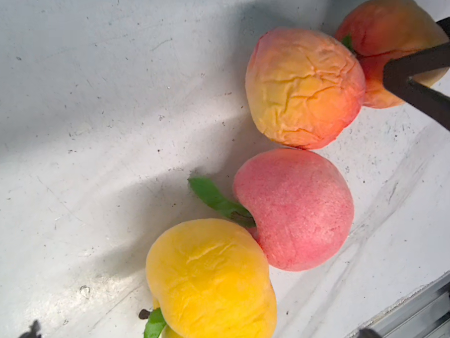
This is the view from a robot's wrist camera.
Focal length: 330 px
<question>Not the length, the width: how wide is the peach near (290, 187), in cm?</question>
<answer>5.7 cm.</answer>
